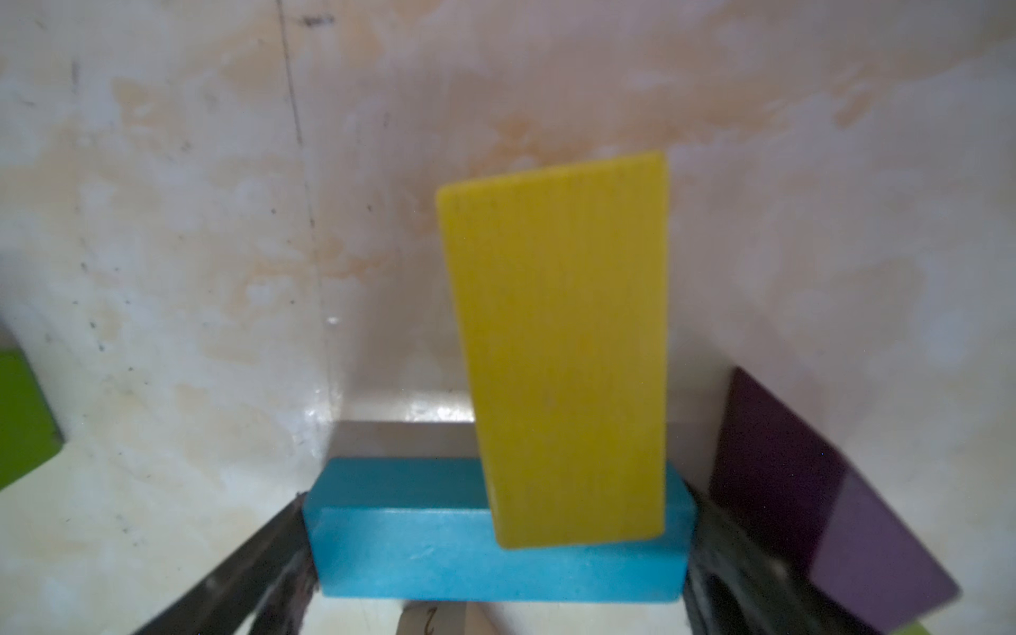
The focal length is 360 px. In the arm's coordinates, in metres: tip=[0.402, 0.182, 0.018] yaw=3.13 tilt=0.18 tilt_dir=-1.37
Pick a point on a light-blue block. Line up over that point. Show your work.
Light-blue block: at (400, 527)
Where the gripper would land: (499, 510)
Gap right in the image ≈ -0.022 m
Gap up in the image ≈ 0.008 m (measured parallel to the ground, though from here the point appears below the landing spot)
Image right, in the arm's axes = (cos(yaw), sin(yaw)) = (cos(3.13), sin(3.13)) = (-1.000, 0.012)
Image up, in the arm's axes = (-sin(yaw), cos(yaw)) = (-0.012, -1.000)
Move = gap right × image right + gap up × image up = -0.022 × (-1.000, 0.012) + 0.008 × (-0.012, -1.000) = (0.022, -0.008) m
New position = tip + move = (0.402, 0.182) + (0.022, -0.008) = (0.424, 0.174) m
Length of the move = √(0.022² + (-0.008)²) = 0.023 m
Lined up before the move (within 0.02 m)? 0.023 ≥ 0.02, so no
